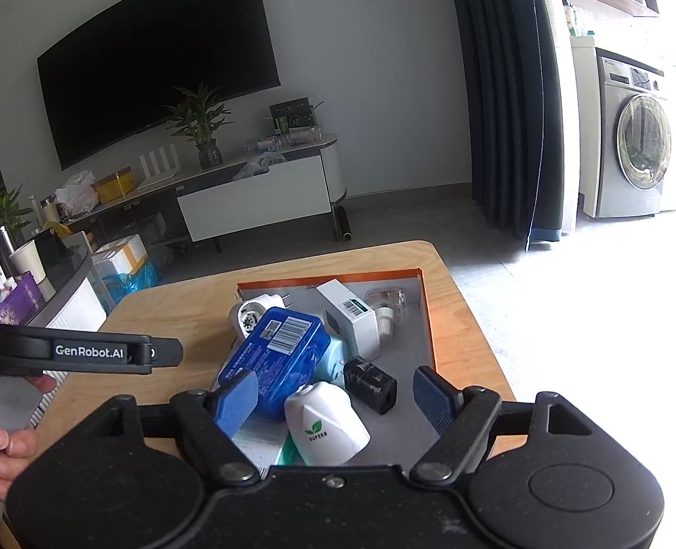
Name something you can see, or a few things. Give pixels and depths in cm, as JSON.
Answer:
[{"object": "white rounded plastic bottle", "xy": [326, 424], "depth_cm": 21.0}]

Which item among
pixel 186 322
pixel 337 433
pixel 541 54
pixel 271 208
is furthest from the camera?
pixel 271 208

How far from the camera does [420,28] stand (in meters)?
1.229

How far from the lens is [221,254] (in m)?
1.572

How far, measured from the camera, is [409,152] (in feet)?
5.169

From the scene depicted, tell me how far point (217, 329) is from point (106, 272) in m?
1.105

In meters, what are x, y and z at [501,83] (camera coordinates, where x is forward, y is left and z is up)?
(1.003, -0.603, 0.717)

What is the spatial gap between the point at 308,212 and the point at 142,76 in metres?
1.110

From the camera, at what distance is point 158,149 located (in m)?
1.468

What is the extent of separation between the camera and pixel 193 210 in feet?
4.033

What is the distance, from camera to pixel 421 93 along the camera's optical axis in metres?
1.405

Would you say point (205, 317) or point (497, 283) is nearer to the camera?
point (205, 317)

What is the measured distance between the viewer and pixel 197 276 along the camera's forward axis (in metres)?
1.440

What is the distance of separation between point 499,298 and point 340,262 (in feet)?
2.173

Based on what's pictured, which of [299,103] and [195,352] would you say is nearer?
[195,352]

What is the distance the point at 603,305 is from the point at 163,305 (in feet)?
3.846

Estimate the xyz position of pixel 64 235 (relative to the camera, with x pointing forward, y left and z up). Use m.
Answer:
(1.227, 1.314, 0.212)

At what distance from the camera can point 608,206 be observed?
1.203m
